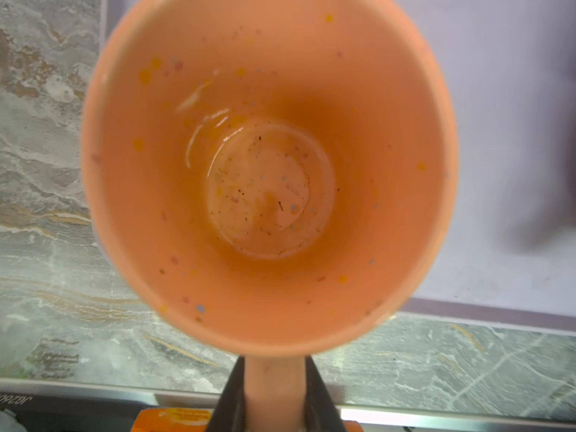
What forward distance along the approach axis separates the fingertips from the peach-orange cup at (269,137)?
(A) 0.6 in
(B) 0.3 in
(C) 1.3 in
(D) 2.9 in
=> D
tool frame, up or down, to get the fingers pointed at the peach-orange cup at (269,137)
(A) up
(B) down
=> A
